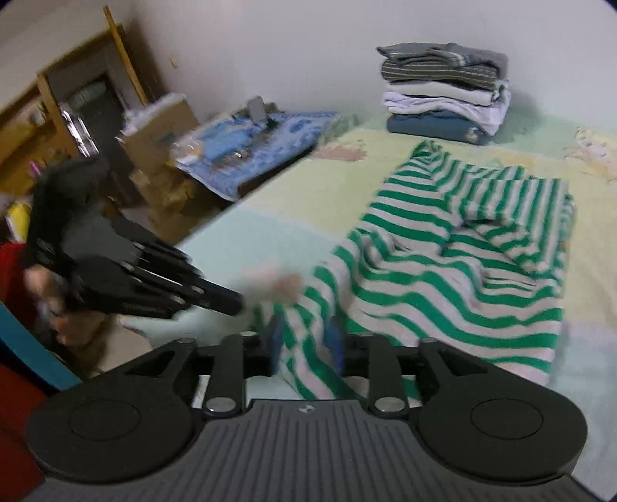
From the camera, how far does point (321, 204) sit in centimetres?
40.9

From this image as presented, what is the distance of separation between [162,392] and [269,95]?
1.229 metres

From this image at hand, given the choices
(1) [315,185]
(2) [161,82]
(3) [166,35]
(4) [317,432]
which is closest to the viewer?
(4) [317,432]

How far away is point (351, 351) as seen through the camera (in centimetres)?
9.1

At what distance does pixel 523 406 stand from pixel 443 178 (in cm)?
27.3

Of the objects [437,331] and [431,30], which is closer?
[437,331]

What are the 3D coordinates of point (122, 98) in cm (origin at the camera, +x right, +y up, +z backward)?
(-222.0, 180.8, -257.3)

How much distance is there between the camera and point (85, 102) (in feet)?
7.754

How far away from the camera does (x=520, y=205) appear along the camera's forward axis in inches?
8.68

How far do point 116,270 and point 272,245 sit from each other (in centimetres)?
21.3

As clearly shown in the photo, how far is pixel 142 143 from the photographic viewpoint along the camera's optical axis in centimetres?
109.0

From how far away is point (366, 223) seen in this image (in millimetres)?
287

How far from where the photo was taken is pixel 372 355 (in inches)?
3.16

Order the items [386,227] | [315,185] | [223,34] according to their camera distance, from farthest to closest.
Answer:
[223,34] > [315,185] > [386,227]

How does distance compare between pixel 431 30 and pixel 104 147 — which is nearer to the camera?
pixel 431 30

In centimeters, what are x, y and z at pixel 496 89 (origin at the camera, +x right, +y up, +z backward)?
(32.6, 27.6, -36.0)

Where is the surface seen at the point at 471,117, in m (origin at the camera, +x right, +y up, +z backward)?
(0.278, 0.225, -0.396)

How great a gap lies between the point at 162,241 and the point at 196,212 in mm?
1168

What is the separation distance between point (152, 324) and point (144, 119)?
1.163 meters

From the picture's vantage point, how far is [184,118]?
1172mm

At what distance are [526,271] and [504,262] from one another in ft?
0.077

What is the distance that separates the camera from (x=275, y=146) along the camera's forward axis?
71.9 cm

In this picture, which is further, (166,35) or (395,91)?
(166,35)
